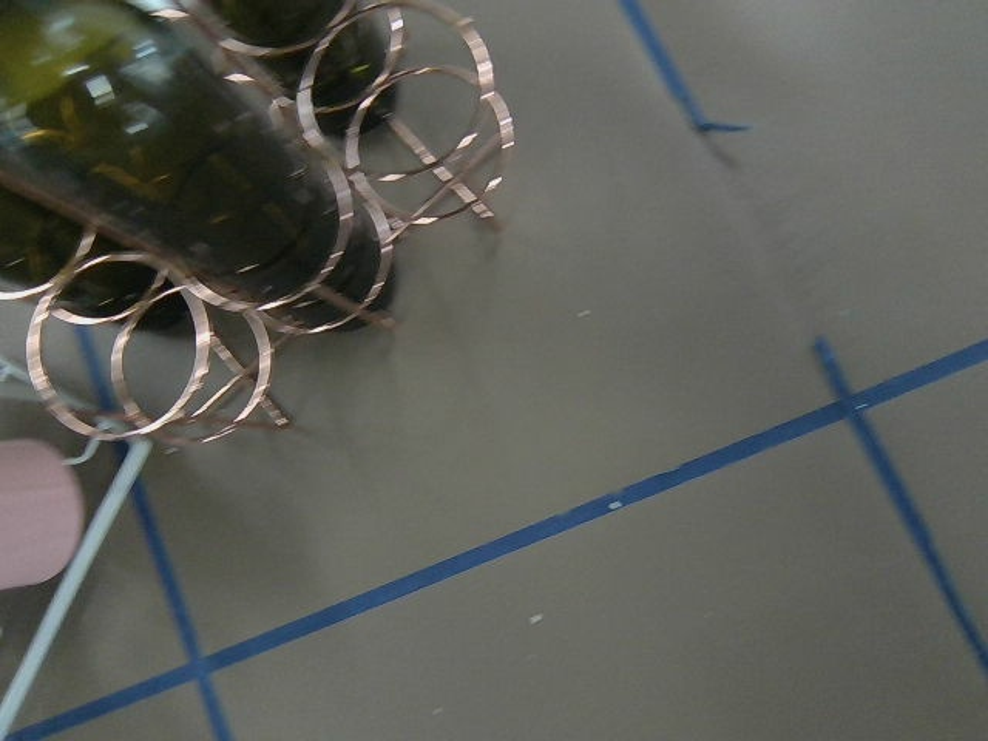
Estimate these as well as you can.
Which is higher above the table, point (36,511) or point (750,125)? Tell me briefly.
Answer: Of point (36,511) and point (750,125), point (36,511) is higher.
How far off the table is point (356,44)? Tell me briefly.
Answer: Relative to the table, the height of point (356,44) is 2.0 in.
